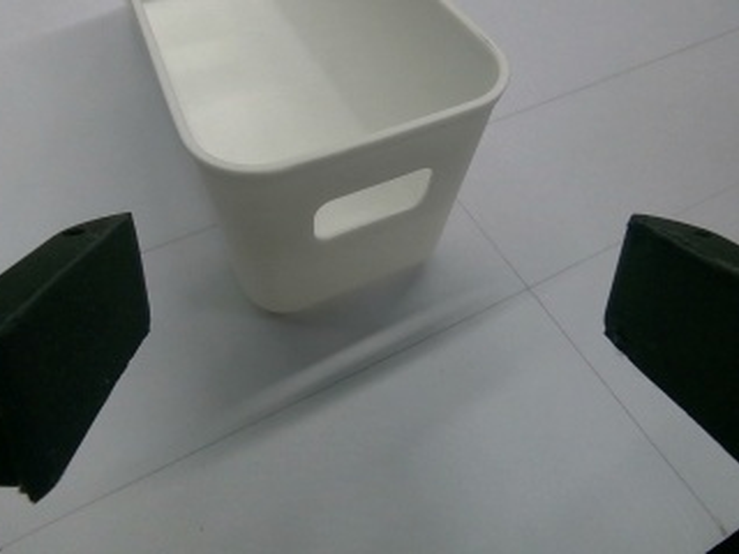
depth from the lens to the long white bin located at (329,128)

about 10.4 inches

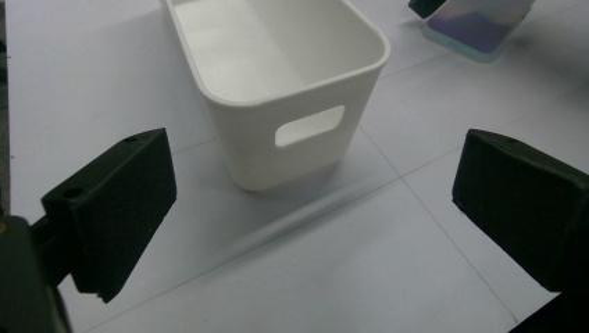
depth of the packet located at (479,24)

about 12.5 inches

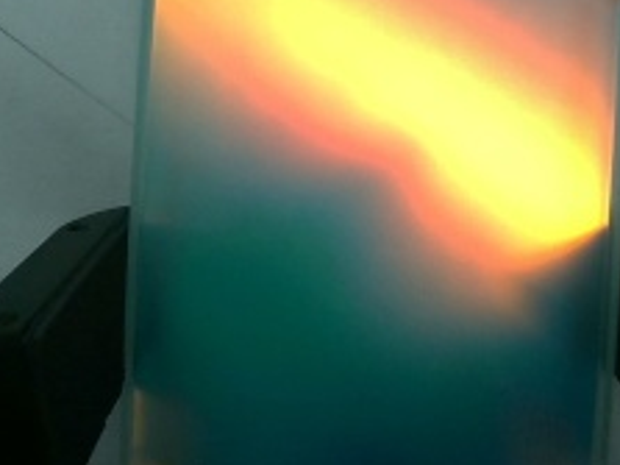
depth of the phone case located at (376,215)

about 3.3 inches

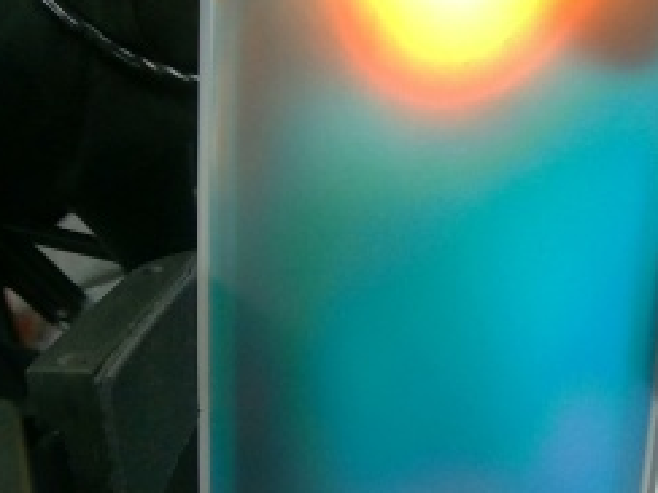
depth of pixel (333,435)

about 3.1 inches

